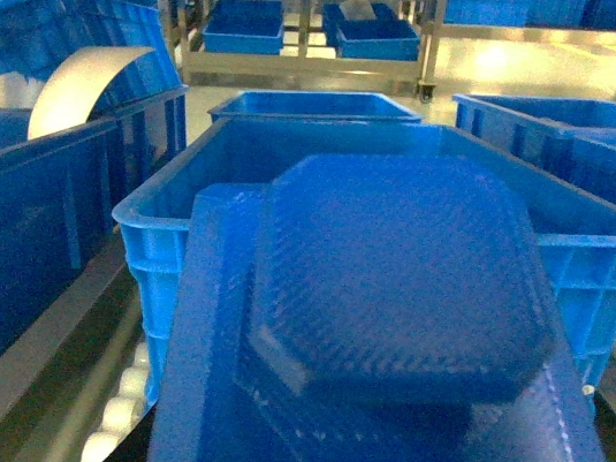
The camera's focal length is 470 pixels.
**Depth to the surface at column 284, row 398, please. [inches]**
3.1 inches.

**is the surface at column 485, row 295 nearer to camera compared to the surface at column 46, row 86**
Yep.

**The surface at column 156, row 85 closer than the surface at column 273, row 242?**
Nope.

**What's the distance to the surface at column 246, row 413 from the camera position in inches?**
3.0 inches.

